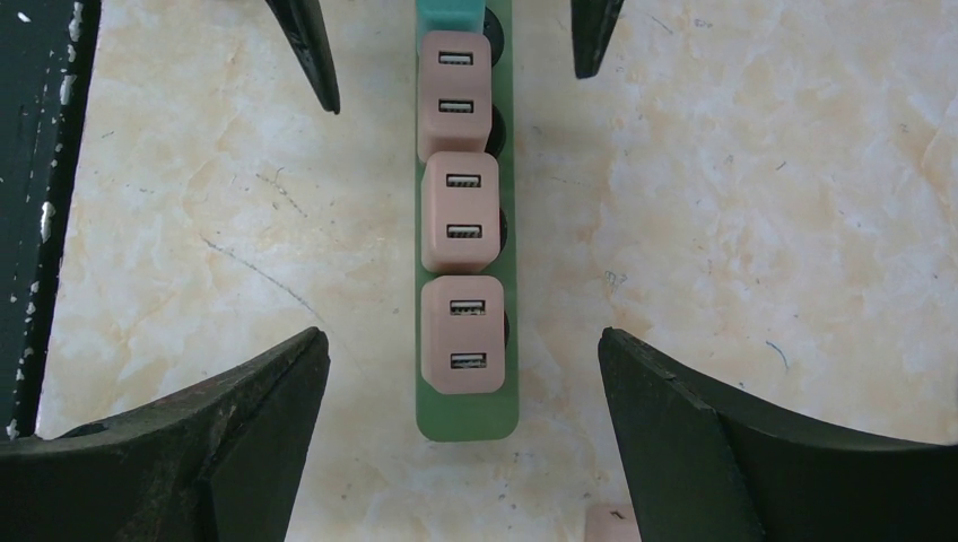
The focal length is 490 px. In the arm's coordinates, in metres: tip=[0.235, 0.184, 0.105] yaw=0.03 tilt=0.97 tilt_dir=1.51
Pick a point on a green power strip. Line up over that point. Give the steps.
Green power strip: pixel (456, 418)
Where the gripper would land: (460, 339)
Gap right in the picture ~ 0.006 m
Gap up in the picture ~ -0.039 m
Picture right, in the arm's axes = (cos(yaw), sin(yaw)) = (cos(0.03), sin(0.03)) = (1.000, 0.030)
Picture up, in the arm's axes = (-sin(yaw), cos(yaw)) = (-0.030, 1.000)
Move = gap right * picture right + gap up * picture up = 0.006 * (1.000, 0.030) + (-0.039) * (-0.030, 1.000) = (0.007, -0.039) m
Target = tip + move = (0.235, 0.184) + (0.007, -0.039) = (0.242, 0.145) m
Distance to move = sqrt(0.007**2 + (-0.039)**2) = 0.040 m
Lined up before moving (within 0.02 m)? 0.040 >= 0.02, so no
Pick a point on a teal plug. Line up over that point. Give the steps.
Teal plug: pixel (463, 22)
Where the gripper would land: (460, 339)
Gap right in the picture ~ -0.001 m
Gap up in the picture ~ 0.115 m
Picture right, in the arm's axes = (cos(yaw), sin(yaw)) = (cos(0.03), sin(0.03)) = (1.000, 0.030)
Picture up, in the arm's axes = (-sin(yaw), cos(yaw)) = (-0.030, 1.000)
Move = gap right * picture right + gap up * picture up = -0.001 * (1.000, 0.030) + 0.115 * (-0.030, 1.000) = (-0.004, 0.115) m
Target = tip + move = (0.235, 0.184) + (-0.004, 0.115) = (0.231, 0.299) m
Distance to move = sqrt((-0.004)**2 + 0.115**2) = 0.115 m
Lined up before moving (within 0.02 m)? 0.115 >= 0.02, so no
